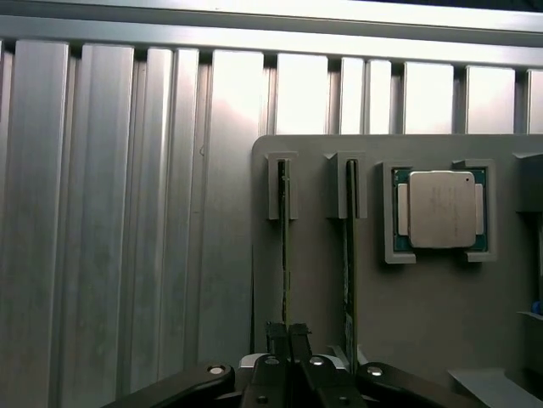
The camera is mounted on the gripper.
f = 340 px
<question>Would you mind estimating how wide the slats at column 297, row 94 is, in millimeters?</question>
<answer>31 mm.</answer>
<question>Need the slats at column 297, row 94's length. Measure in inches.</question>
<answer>1.9 in.</answer>
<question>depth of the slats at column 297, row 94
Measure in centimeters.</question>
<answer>20.5 cm.</answer>
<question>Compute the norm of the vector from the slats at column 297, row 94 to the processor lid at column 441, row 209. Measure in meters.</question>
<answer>0.107 m.</answer>
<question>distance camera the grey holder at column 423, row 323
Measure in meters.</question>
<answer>0.194 m.</answer>
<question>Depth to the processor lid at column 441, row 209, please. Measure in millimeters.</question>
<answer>181 mm.</answer>
